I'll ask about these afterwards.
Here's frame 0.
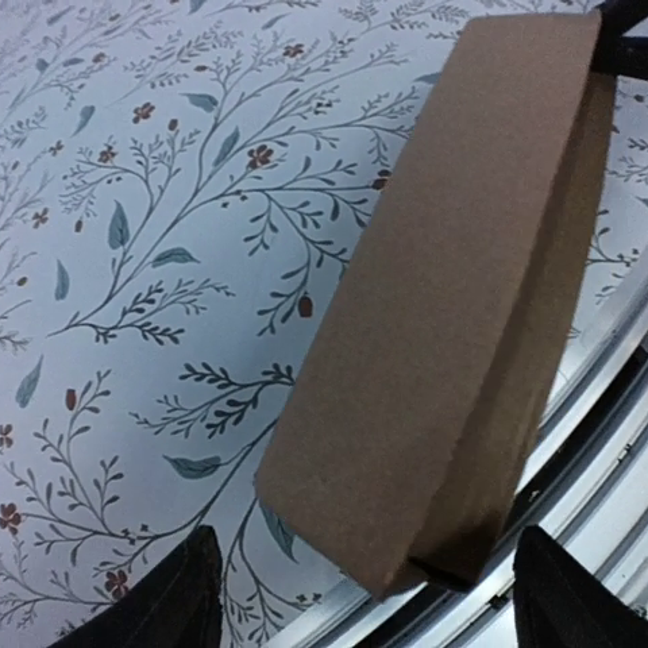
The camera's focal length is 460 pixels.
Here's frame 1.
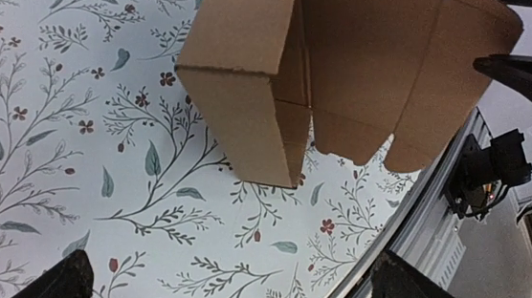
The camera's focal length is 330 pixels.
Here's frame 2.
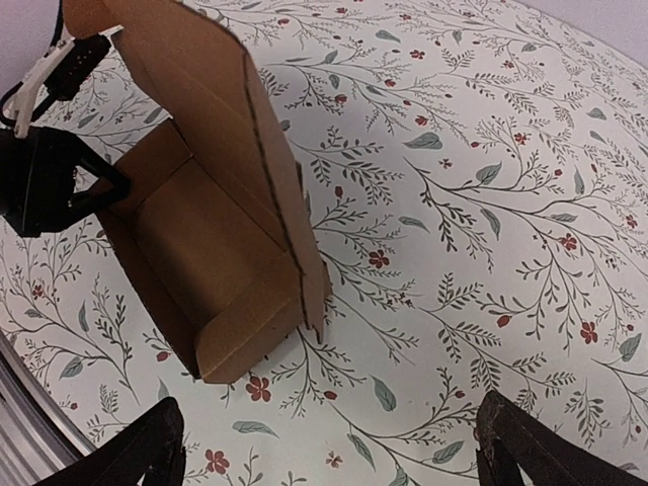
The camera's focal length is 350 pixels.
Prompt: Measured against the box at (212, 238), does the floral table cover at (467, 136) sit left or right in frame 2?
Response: right

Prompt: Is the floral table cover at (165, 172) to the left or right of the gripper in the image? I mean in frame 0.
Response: left

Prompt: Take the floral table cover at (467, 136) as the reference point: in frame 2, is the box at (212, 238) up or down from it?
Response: down

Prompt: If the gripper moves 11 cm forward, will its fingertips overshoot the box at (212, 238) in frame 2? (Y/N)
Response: N

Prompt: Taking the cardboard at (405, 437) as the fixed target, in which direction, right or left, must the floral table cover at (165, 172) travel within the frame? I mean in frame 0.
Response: right

